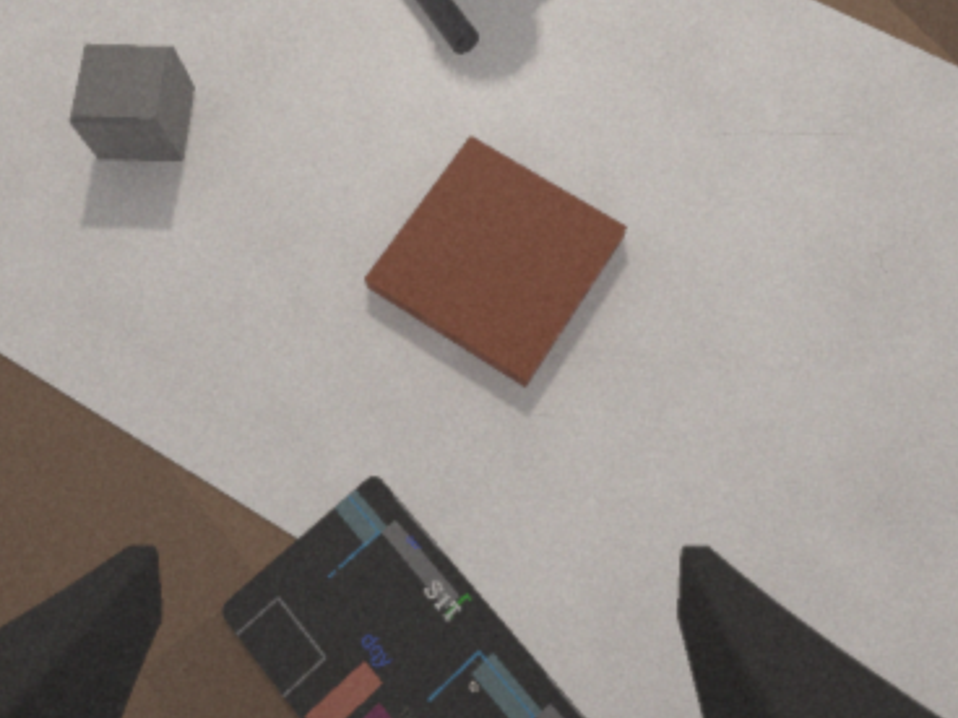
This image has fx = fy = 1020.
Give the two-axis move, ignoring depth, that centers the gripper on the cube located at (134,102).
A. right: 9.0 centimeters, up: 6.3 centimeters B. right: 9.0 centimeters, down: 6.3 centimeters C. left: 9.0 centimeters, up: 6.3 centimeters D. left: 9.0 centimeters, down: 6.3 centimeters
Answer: C
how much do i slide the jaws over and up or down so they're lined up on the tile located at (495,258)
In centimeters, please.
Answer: Right: 1.4 centimeters, up: 1.8 centimeters
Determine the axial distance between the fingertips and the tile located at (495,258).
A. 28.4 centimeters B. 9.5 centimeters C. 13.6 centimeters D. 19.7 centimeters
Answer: C
